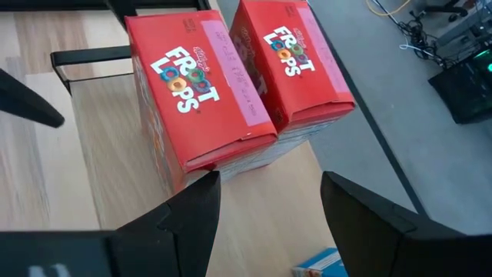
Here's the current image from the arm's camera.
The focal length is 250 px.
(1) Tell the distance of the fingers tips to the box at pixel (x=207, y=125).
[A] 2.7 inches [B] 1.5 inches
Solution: B
